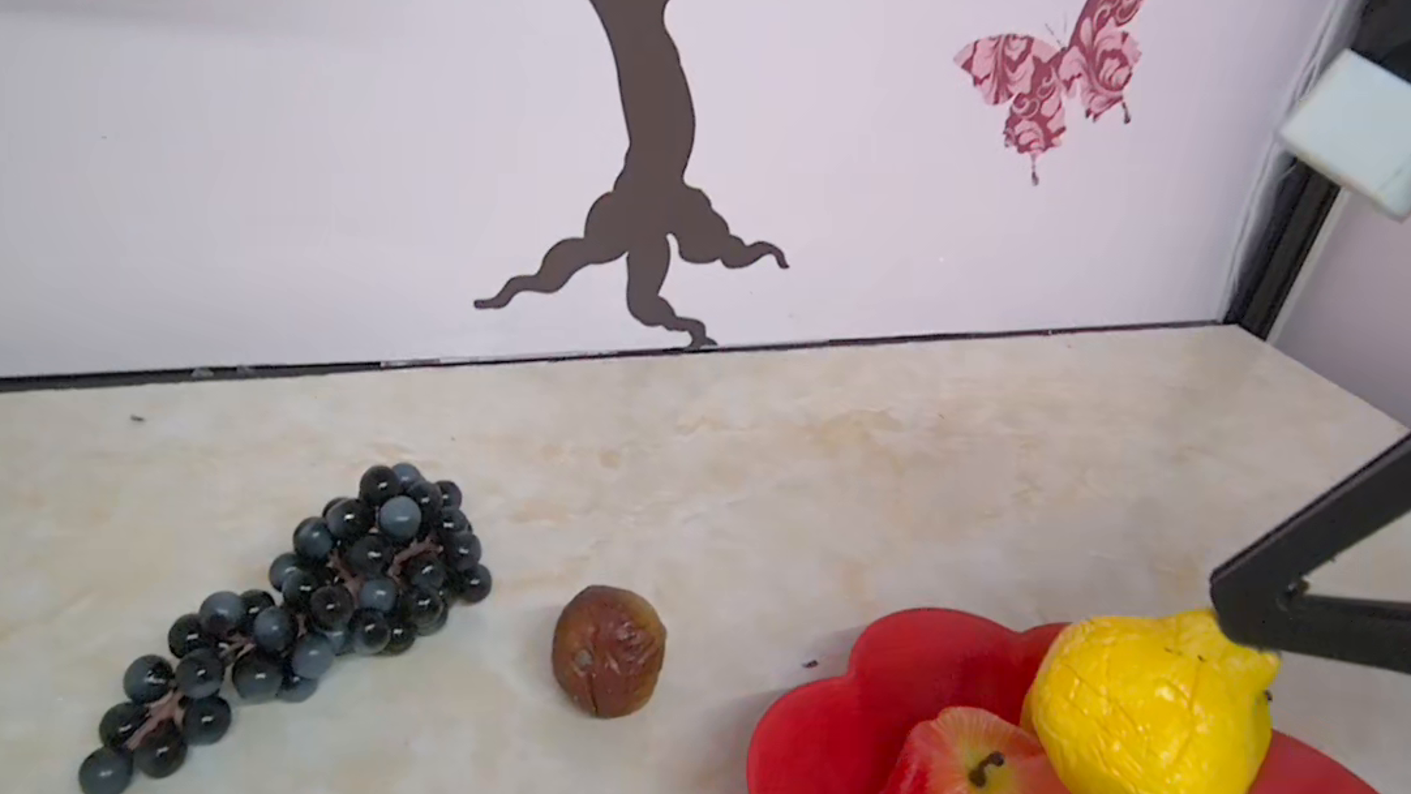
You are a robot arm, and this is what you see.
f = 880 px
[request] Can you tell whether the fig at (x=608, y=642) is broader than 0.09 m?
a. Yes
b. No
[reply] b. No
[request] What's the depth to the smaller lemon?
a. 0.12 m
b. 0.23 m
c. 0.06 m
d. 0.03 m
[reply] b. 0.23 m
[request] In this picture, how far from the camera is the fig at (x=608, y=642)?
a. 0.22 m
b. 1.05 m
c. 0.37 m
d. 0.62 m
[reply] c. 0.37 m
